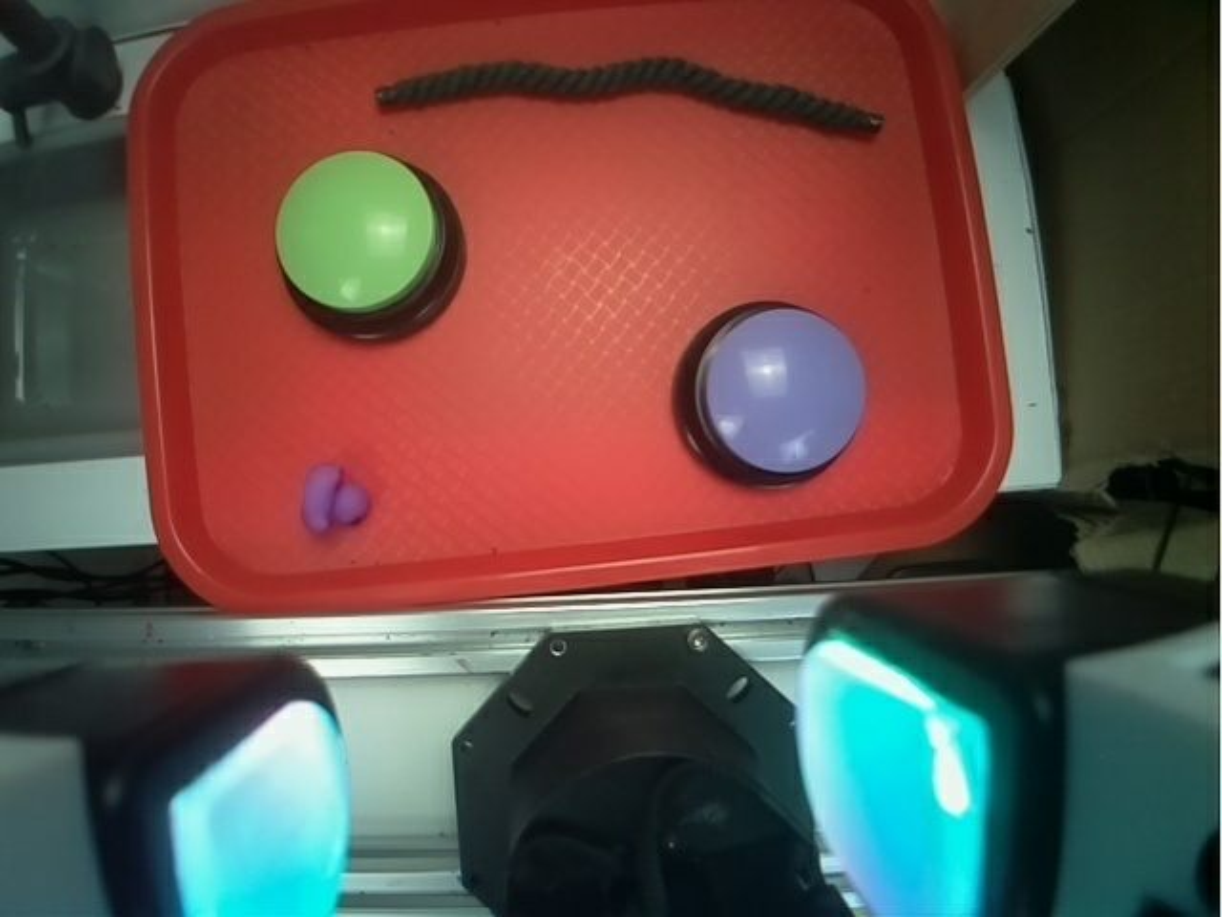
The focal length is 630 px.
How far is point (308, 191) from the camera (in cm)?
26.4
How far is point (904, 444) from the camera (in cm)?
29.6
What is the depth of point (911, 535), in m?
0.286
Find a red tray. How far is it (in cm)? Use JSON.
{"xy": [554, 554], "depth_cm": 28.8}
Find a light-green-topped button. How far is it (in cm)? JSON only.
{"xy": [363, 235], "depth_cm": 26.4}
